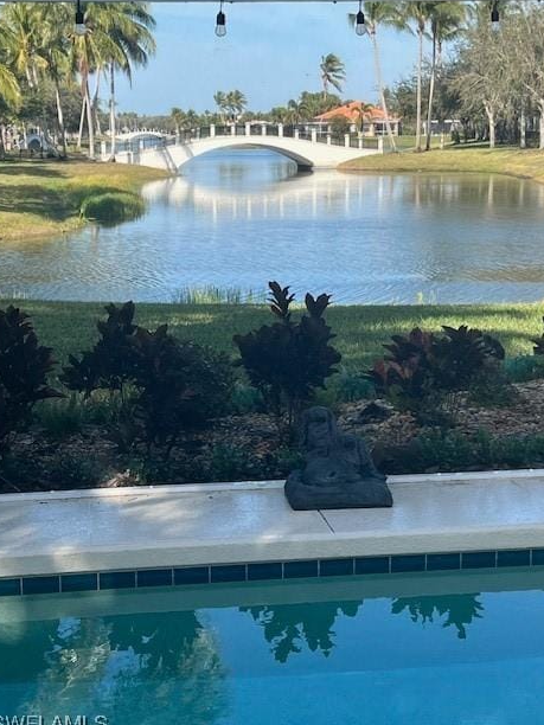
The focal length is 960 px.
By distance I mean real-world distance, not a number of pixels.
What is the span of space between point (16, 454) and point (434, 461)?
208 cm

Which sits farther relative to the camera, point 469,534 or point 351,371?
point 351,371

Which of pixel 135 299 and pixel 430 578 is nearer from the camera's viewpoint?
pixel 430 578

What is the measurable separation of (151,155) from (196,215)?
1906cm

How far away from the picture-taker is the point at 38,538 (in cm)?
378

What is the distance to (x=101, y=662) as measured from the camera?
133 inches

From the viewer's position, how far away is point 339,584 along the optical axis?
385 cm

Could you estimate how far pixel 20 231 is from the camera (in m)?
21.9

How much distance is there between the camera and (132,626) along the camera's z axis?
11.9 ft

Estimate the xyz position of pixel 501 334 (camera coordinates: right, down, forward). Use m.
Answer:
(1.90, -0.23, 7.98)

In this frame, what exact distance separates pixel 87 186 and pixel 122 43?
72.9ft

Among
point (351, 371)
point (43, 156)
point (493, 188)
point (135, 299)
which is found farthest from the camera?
point (43, 156)

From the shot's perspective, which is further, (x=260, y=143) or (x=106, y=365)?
(x=260, y=143)

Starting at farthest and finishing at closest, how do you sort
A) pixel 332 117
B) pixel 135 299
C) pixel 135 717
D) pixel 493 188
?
1. pixel 332 117
2. pixel 493 188
3. pixel 135 299
4. pixel 135 717

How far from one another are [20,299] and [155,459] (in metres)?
7.20

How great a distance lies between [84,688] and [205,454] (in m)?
1.79

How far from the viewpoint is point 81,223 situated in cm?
2419

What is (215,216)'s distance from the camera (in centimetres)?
2769

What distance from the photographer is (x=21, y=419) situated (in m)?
4.73

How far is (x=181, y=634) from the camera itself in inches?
142

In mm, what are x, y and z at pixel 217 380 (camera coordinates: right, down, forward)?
(-275, 93, 4866)

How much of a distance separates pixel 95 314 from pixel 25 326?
478 centimetres

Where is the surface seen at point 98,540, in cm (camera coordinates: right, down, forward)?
(-68, 70, 376)
